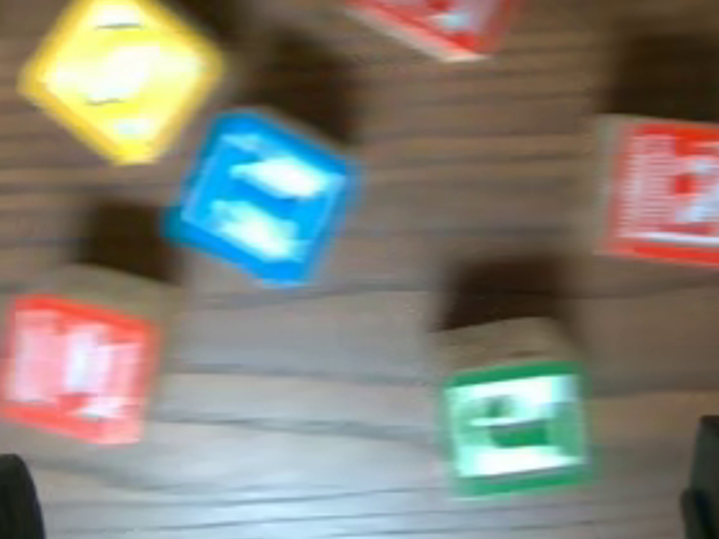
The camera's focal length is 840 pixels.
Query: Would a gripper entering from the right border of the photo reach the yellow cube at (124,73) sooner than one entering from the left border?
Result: no
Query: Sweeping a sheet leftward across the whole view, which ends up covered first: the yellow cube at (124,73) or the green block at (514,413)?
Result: the green block
